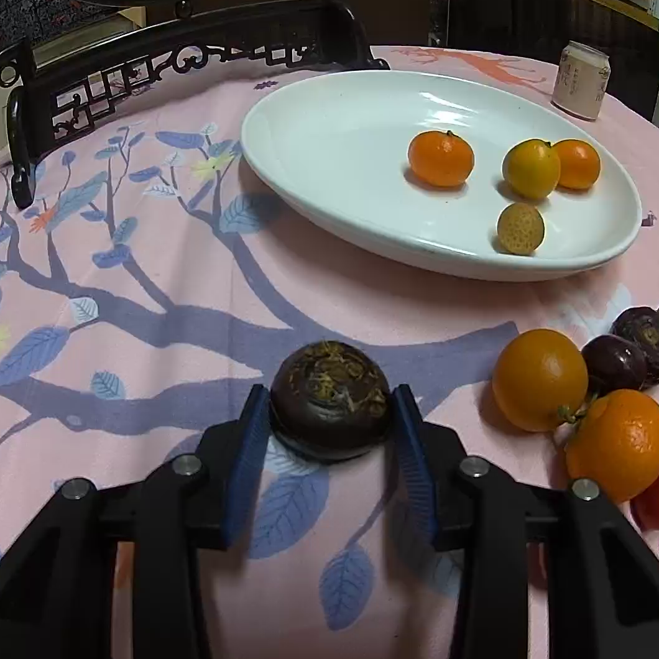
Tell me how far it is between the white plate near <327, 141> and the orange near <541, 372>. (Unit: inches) 8in.
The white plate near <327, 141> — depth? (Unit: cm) 25cm.
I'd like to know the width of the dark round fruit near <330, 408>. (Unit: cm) 4cm.
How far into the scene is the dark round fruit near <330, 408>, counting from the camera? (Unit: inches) 4in.
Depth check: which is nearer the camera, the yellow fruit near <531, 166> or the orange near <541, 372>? The orange.
